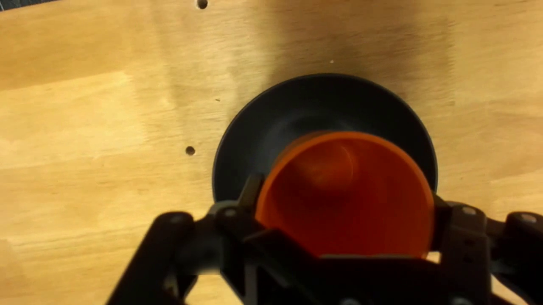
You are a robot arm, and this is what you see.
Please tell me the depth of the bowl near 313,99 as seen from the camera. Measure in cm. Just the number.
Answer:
25.0
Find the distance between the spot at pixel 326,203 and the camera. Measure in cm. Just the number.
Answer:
22.1
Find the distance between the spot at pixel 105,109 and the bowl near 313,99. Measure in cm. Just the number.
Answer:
19.8
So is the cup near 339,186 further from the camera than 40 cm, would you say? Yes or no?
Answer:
no
